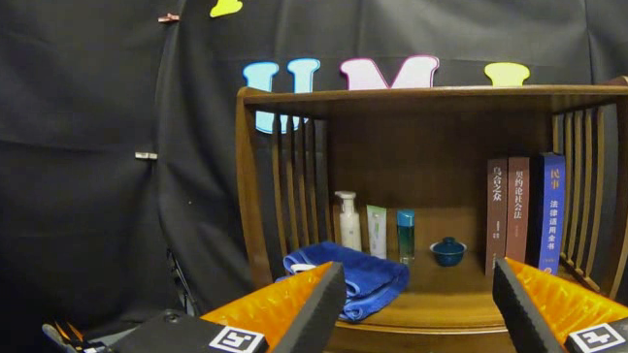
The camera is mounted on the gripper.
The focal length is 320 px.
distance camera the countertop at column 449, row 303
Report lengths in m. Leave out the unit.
0.457

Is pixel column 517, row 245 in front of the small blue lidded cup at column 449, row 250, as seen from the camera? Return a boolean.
true

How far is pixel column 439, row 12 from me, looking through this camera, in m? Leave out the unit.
1.010

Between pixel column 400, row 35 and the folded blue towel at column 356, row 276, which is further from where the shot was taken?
pixel column 400, row 35

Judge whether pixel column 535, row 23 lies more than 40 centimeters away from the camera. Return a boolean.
true

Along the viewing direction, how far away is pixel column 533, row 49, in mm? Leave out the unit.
883

